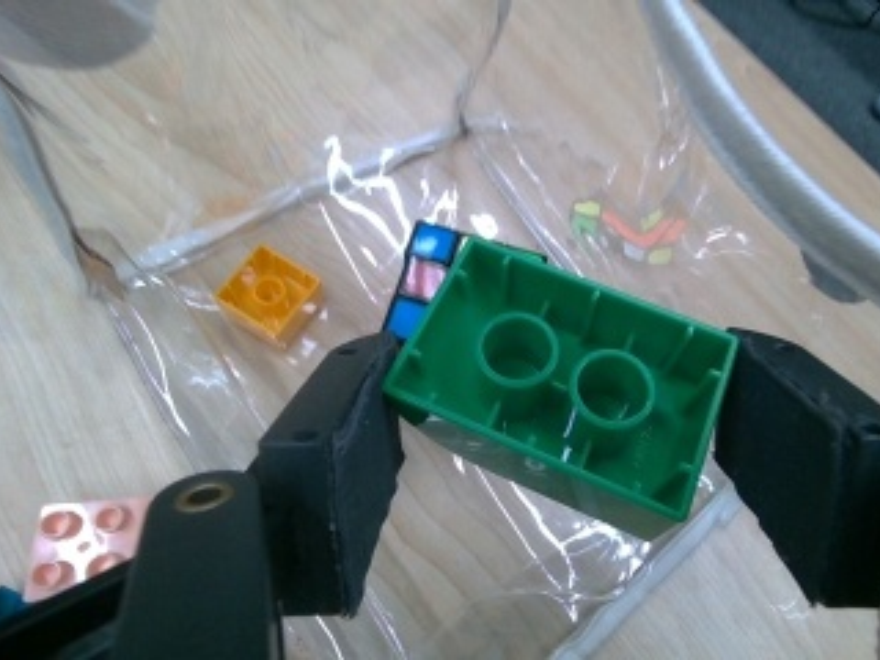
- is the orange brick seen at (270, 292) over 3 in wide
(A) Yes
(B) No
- (B) No
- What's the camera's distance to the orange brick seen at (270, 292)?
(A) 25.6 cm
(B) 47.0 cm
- (A) 25.6 cm
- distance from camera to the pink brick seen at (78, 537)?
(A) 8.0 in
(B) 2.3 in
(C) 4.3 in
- (A) 8.0 in
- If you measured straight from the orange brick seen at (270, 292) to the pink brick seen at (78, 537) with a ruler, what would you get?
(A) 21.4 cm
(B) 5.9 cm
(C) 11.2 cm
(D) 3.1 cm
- (C) 11.2 cm
